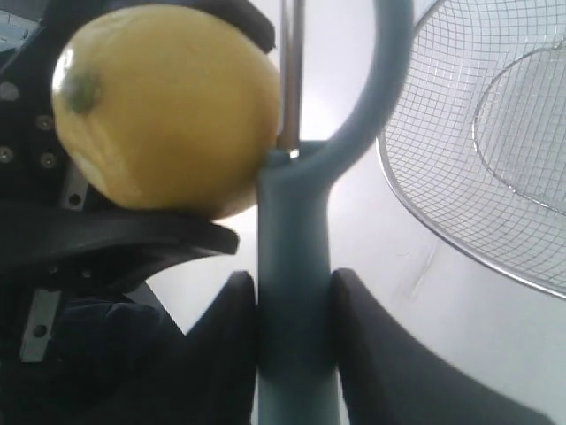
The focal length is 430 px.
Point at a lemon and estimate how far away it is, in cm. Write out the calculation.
Location: (168, 107)
Opposite edges: (52, 109), (279, 109)
Span in the image = 279 - 52 = 227 px
Real span ≈ 5.4 cm
Distance = focal length × real span / span in the image = 430 × 5.4 / 227 = 10.2 cm
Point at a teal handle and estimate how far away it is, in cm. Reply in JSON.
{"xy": [296, 266], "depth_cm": 10.1}
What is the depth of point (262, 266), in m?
0.10
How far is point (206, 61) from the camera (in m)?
0.10
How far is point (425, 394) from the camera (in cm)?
6.1
